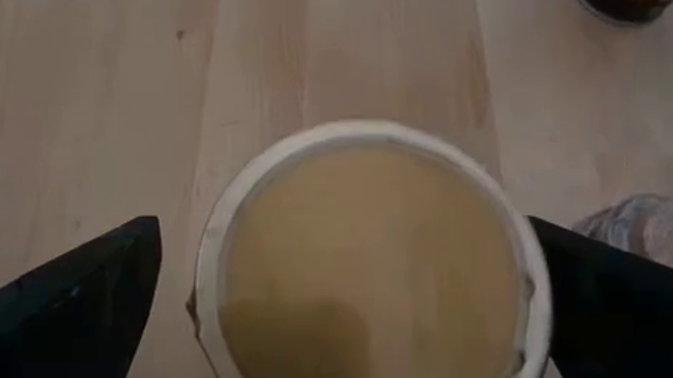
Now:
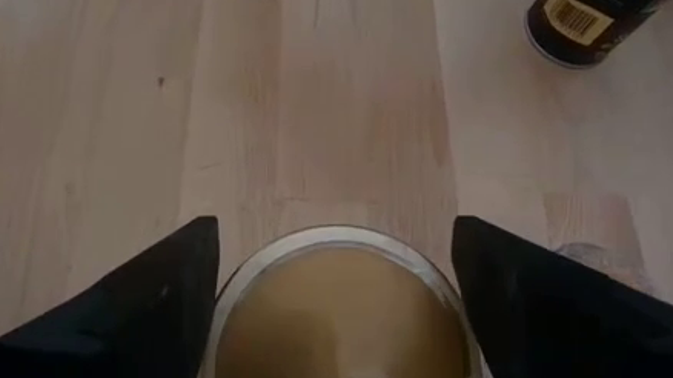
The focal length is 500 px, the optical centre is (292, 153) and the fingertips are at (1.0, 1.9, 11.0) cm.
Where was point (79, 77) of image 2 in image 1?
[94, 32]
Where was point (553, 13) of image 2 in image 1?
out of view
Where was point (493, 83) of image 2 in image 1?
[538, 42]
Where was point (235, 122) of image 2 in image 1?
[258, 78]
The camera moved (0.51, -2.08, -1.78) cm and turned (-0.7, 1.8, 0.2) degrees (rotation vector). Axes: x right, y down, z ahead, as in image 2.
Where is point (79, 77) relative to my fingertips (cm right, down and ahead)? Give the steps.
In image 1: (94, 32)
Lens distortion: small
With the camera's turn undone = (94, 32) rotated by (0.7, -1.8, -0.2) degrees = (75, 25)
Parallax in y = 25 - 77 = -52 px
Pixels from centre = 25 - 153 = -128 px
Depth = (focal length * move down - pixels from centre * move ahead) / parallax = (500 * (-2.08) - (-128) * (-1.78)) / (-52) = (-1040 - 227.84) / (-52) = -1267.84 / (-52) = 24.4 cm
Right of the camera = (x - centre x) * depth / focal length = (79 - 292) * 24.4 / 500 = -10.4 cm
Down from the camera = (y - centre y) * depth / focal length = (77 - 153) * 24.4 / 500 = -3.7 cm
From the fingertips = (right, down, depth) - fingertips = (-10.4, -3.7, 24.4) - (1.0, 1.9, 11.0) = (-11.4, -5.6, 13.4) cm
Between the fingers? no
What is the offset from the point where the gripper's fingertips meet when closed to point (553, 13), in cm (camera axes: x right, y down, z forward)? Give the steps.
In image 1: out of view, so can't triangulate
Depth by eye ~ 25.3 cm
Right of the camera ~ 13.4 cm
Down from the camera ~ -7.2 cm
From the fingertips = (right, down, depth) - fingertips = (13.4, -7.2, 25.3) - (1.0, 1.9, 11.0) = (12.4, -9.1, 14.3) cm
Between the fingers? no
